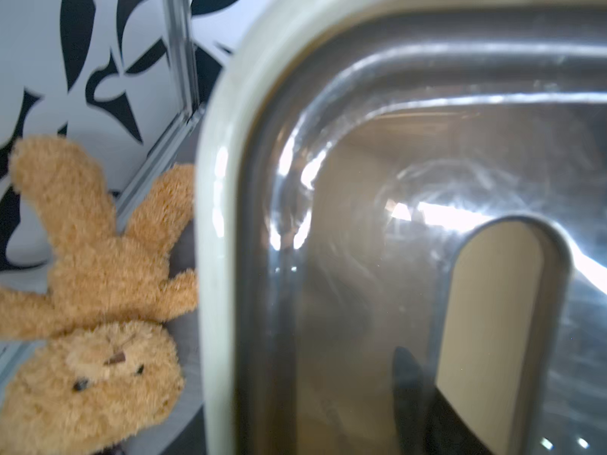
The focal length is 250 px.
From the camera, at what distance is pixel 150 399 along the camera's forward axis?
30.0 centimetres

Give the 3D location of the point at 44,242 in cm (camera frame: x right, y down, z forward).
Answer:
(-30.0, 1.5, 31.9)

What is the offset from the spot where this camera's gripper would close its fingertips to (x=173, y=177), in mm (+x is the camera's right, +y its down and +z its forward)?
(-180, -111, 257)

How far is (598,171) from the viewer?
2.58 inches

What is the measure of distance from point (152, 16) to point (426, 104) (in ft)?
1.80

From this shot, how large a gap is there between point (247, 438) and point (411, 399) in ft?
0.18

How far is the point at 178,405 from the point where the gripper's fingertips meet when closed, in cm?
33.8

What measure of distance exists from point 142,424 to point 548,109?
0.41 m

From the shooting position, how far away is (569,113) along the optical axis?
2.45 inches

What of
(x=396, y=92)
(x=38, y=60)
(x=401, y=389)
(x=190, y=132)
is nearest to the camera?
(x=396, y=92)

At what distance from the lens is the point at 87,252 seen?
0.30 m

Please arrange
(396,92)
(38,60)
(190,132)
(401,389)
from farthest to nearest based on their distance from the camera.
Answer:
(190,132), (38,60), (401,389), (396,92)

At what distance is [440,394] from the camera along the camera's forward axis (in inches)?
2.69

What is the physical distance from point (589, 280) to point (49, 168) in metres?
0.42

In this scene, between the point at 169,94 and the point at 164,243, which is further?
the point at 169,94

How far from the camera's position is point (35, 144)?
0.927 feet

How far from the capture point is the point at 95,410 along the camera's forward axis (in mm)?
261

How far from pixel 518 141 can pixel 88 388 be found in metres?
0.36

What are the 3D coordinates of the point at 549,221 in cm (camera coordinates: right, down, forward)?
(7.2, -0.2, 6.9)

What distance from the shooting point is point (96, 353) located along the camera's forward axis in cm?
26.6

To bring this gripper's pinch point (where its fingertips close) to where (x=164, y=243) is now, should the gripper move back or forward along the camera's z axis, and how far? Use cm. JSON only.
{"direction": "forward", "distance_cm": 25.5}

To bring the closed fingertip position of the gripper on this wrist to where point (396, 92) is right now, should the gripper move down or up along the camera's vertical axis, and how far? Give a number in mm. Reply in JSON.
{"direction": "up", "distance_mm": 78}

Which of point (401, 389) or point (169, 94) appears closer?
point (401, 389)

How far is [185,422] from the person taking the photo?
337 millimetres

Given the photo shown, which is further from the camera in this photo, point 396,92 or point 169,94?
point 169,94

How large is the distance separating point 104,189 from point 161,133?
0.809 ft

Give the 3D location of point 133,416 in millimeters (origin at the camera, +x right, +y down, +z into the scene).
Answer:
(-177, 185, 287)
